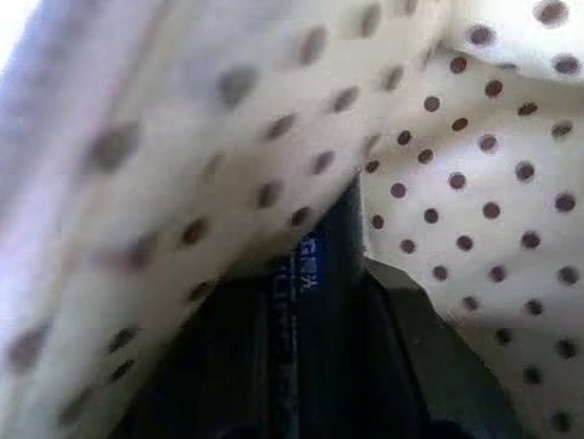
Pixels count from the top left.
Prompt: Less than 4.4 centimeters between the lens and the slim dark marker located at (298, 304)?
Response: Nope

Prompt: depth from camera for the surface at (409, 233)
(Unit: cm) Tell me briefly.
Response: The distance from the camera to the surface at (409, 233) is 10.6 centimeters.

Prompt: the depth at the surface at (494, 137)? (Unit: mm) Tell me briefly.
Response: The distance from the camera to the surface at (494, 137) is 94 millimeters.

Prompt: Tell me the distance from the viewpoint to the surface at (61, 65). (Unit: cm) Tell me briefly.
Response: Measured from the camera, the surface at (61, 65) is 4.2 centimeters away.

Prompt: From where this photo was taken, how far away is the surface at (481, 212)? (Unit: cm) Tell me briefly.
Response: The estimated depth of the surface at (481, 212) from the camera is 9.6 centimeters.

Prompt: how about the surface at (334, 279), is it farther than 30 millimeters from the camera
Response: Yep

